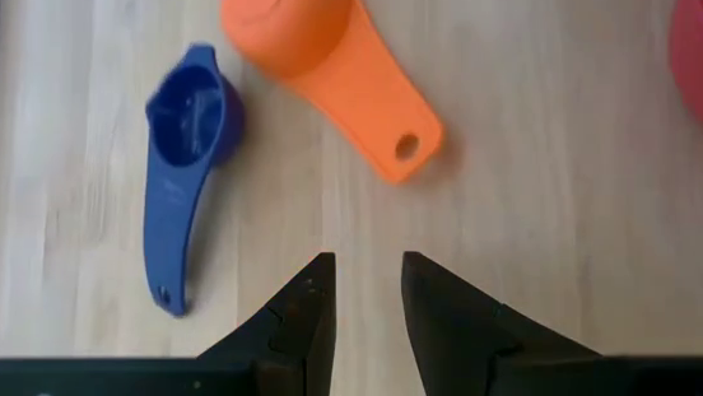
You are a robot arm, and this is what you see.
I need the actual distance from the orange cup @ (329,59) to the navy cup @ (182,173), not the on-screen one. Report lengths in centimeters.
8.5
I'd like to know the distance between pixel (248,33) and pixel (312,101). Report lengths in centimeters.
3.9
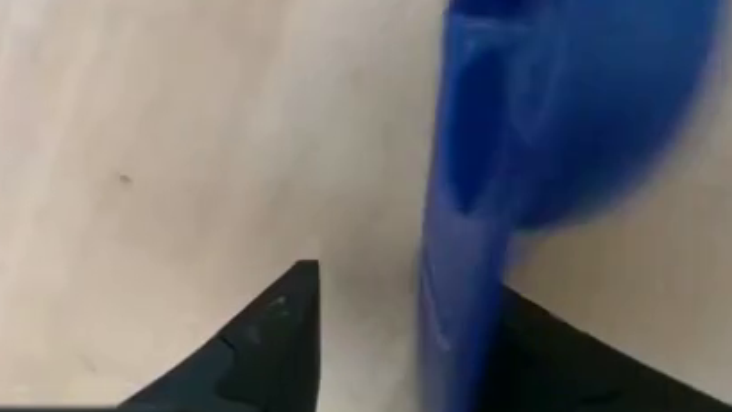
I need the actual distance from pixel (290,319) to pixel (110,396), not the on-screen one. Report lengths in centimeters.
6.9
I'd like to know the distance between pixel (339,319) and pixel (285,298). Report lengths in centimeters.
3.1
